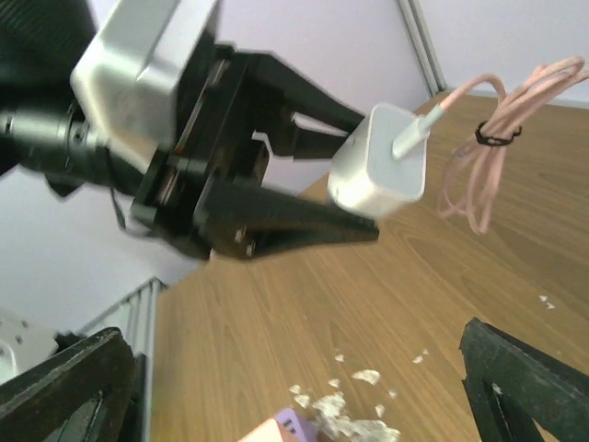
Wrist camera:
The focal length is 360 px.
State which side of the image the adapter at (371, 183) should be moved toward to align with the gripper.
Answer: left
Tell me if the purple power strip is up or down from the adapter in this photo.
Answer: down
Suppose the adapter doesn't move. Would the purple power strip have to travel farther from the camera or closer to the camera to reach it?
Answer: closer
